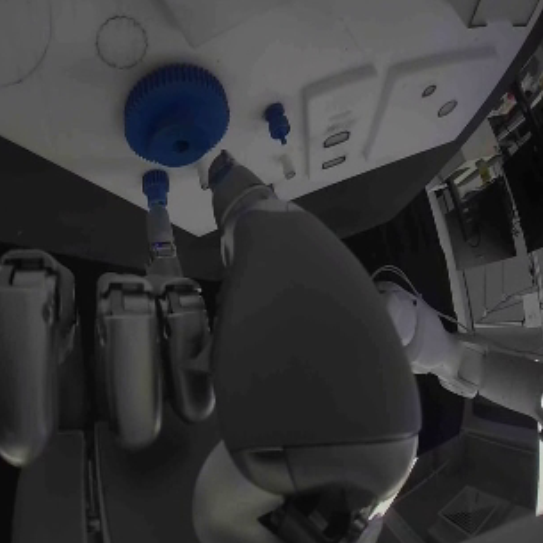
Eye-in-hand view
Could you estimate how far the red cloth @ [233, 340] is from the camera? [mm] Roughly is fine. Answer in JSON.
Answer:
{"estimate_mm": null}
